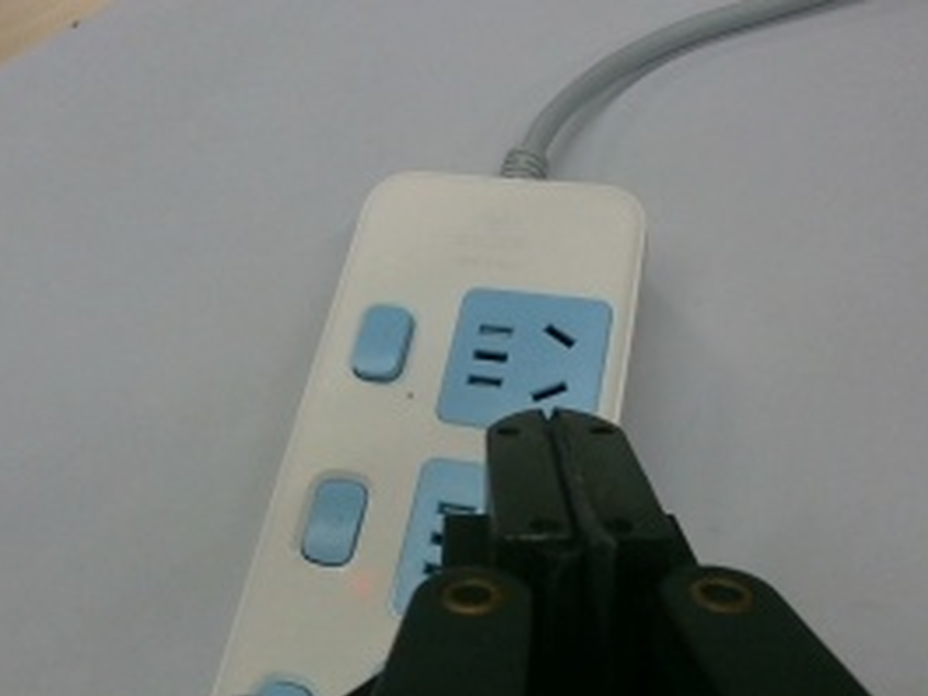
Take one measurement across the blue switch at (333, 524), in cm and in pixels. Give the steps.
Physical span ≈ 1.9 cm
Edges: (323, 565), (345, 477)
Apparent span = √((345 − 323)² + (565 − 477)²) = 91 px
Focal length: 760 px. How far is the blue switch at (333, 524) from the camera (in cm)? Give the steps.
Distance = focal length × physical span / apparent span = 760 × 1.9 / 91 = 15.9 cm
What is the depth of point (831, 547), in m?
0.17
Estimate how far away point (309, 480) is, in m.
0.16
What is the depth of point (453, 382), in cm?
16.7
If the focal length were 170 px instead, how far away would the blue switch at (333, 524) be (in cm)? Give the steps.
Distance = focal length × physical span / apparent span = 170 × 1.9 / 91 = 3.5 cm
